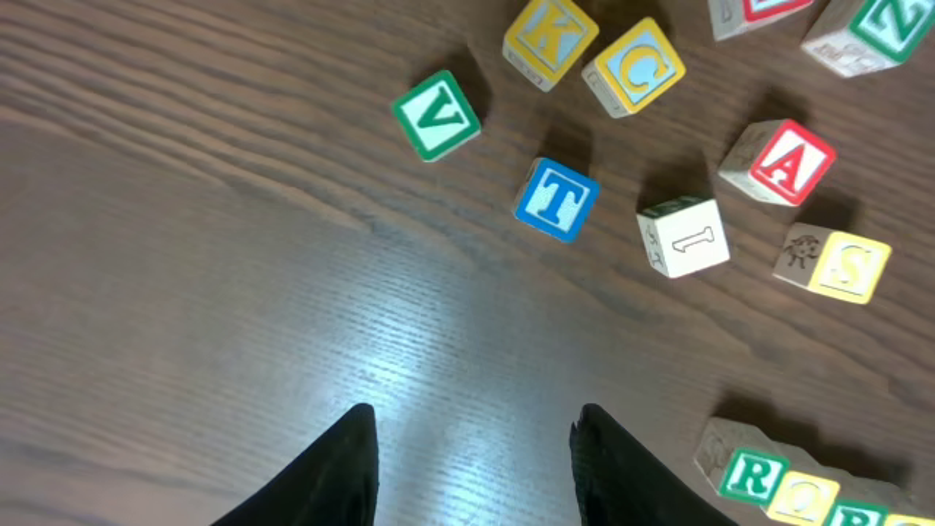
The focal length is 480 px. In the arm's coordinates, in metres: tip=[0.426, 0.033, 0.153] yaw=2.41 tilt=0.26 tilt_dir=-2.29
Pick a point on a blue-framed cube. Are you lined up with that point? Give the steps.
Blue-framed cube: pixel (560, 192)
Spot straight below the gripper: (470, 268)
Error right in the picture: about 0.041 m
Error up in the picture: about 0.043 m
Picture right, in the arm's axes = (cos(yaw), sin(yaw)) = (cos(2.41), sin(2.41)) = (-0.744, 0.668)
Picture up, in the arm's axes = (-sin(yaw), cos(yaw)) = (-0.668, -0.744)
Move = error right * picture right + error up * picture up = 0.041 * (-0.744, 0.668) + 0.043 * (-0.668, -0.744) = (-0.059, -0.005) m
Goal = tip + move = (0.426, 0.033) + (-0.059, -0.005) = (0.367, 0.028) m
Length of the move = sqrt((-0.059)^2 + (-0.005)^2) = 0.059 m
Lined up (within 0.02 m)? 0.059 >= 0.02, so no
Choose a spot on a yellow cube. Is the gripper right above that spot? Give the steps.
Yellow cube: pixel (637, 67)
Spot straight below the gripper: (470, 268)
Error right in the picture: about 0.072 m
Error up in the picture: about 0.095 m
Picture right, in the arm's axes = (cos(yaw), sin(yaw)) = (cos(2.41), sin(2.41)) = (-0.744, 0.668)
Picture up, in the arm's axes = (-sin(yaw), cos(yaw)) = (-0.668, -0.744)
Move = error right * picture right + error up * picture up = 0.072 * (-0.744, 0.668) + 0.095 * (-0.668, -0.744) = (-0.117, -0.023) m
Goal = tip + move = (0.426, 0.033) + (-0.117, -0.023) = (0.309, 0.010) m
Length of the move = sqrt((-0.117)^2 + (-0.023)^2) = 0.119 m
Lined up (within 0.02 m)? 0.119 >= 0.02, so no
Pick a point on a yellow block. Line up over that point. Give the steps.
Yellow block: pixel (852, 262)
Spot straight below the gripper: (470, 268)
Error right in the picture: about 0.178 m
Error up in the picture: about 0.012 m
Picture right, in the arm's axes = (cos(yaw), sin(yaw)) = (cos(2.41), sin(2.41)) = (-0.744, 0.668)
Picture up, in the arm's axes = (-sin(yaw), cos(yaw)) = (-0.668, -0.744)
Move = error right * picture right + error up * picture up = 0.178 * (-0.744, 0.668) + 0.012 * (-0.668, -0.744) = (-0.140, 0.110) m
Goal = tip + move = (0.426, 0.033) + (-0.140, 0.110) = (0.286, 0.143) m
Length of the move = sqrt((-0.140)^2 + 0.110^2) = 0.178 m
Already lined up (within 0.02 m)? 0.178 >= 0.02, so no
